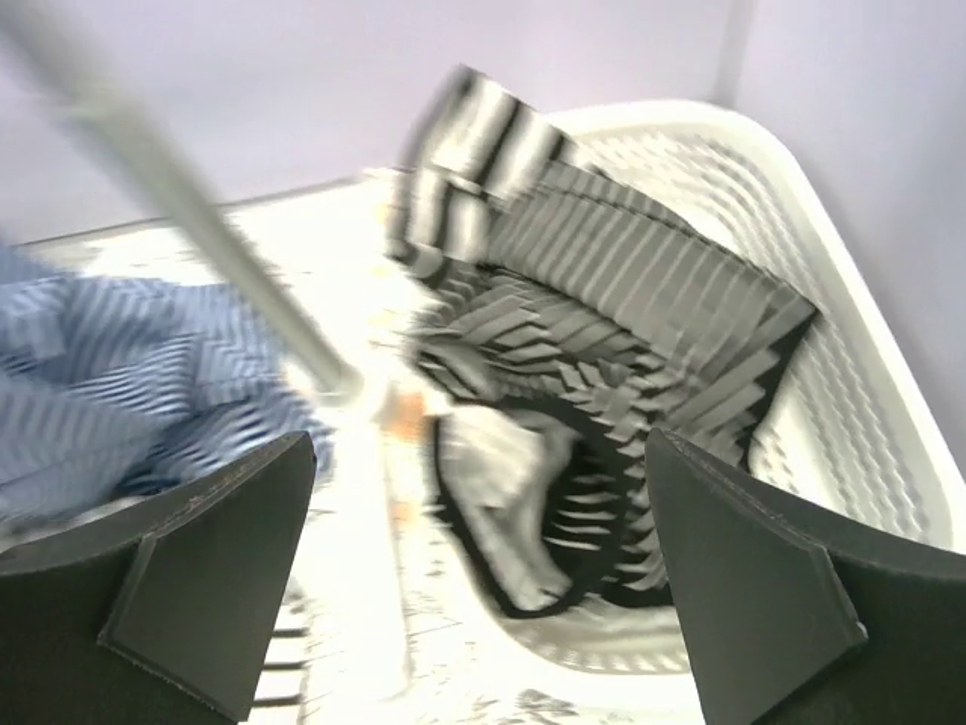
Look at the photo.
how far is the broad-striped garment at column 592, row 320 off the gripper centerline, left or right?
For the broad-striped garment at column 592, row 320: 2.0 inches to the right.

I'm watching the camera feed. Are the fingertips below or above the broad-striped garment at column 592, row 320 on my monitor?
In the photo, the fingertips are below the broad-striped garment at column 592, row 320.

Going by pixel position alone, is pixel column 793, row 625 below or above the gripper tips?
Pixel column 793, row 625 appears below the gripper tips in the image.

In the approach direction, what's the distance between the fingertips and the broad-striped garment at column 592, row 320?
That'd be 4.4 inches.

